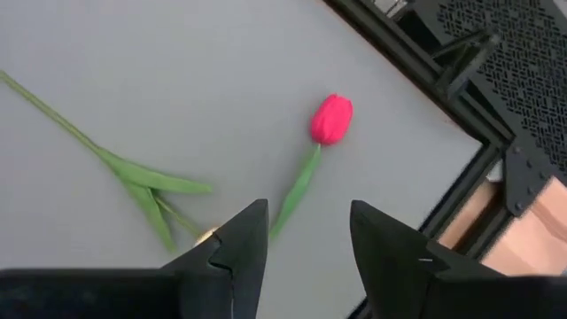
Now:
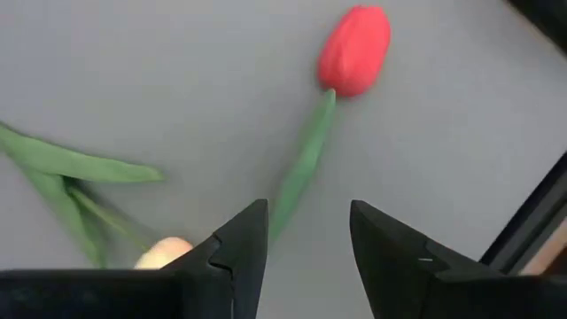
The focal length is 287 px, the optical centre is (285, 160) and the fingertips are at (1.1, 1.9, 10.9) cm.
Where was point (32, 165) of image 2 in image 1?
[131, 180]
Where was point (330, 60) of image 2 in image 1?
[317, 126]
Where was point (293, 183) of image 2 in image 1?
[293, 196]
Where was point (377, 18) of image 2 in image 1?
[345, 104]
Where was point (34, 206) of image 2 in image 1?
[128, 207]
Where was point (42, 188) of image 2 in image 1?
[137, 195]
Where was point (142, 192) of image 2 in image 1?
[199, 199]
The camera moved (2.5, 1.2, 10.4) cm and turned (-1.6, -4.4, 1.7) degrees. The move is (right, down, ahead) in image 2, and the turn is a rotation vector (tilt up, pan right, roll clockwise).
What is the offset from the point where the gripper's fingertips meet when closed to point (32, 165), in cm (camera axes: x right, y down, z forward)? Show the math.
Same point in image 1: (131, 180)
Lens distortion: small
With the camera's turn undone = (131, 180) rotated by (1.6, 4.4, -1.7) degrees = (159, 175)
Disparity in x = 159 - 32 = 127 px
Pixels from centre = 159 - 285 = -126 px
Depth = (focal length * move right - pixels from centre * move ahead) / disparity = (287 * 2.5 - (-126) * 10.4) / 127 = (717.5 - (-1310.4)) / 127 = 2027.9 / 127 = 16.0 cm
Right of the camera ~ -14.3 cm
Down from the camera ~ 0.3 cm
From the fingertips = (right, down, depth) - fingertips = (-14.3, 0.3, 16.0) - (1.1, 1.9, 10.9) = (-15.4, -1.6, 5.1) cm
Is that point where the fingertips would close? no
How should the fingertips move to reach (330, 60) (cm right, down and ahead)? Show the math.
Same point in image 1: (317, 126)
Lens distortion: small
With the camera's turn undone = (317, 126) rotated by (1.6, 4.4, -1.7) degrees = (339, 116)
Disparity in y = 116 - 60 = 56 px
Pixels from centre = 116 - 160 = -44 px
Depth = (focal length * move down - pixels from centre * move ahead) / disparity = (287 * 1.2 - (-44) * 10.4) / 56 = (344.4 - (-457.6)) / 56 = 802 / 56 = 14.3 cm
Right of the camera = (x - centre x) * depth / focal length = (330 - 285) * 14.3 / 287 = 2.2 cm
Down from the camera = (y - centre y) * depth / focal length = (60 - 160) * 14.3 / 287 = -5.0 cm
From the fingertips = (right, down, depth) - fingertips = (2.2, -5.0, 14.3) - (1.1, 1.9, 10.9) = (1.1, -6.9, 3.4) cm
Is that point where the fingertips would close? no
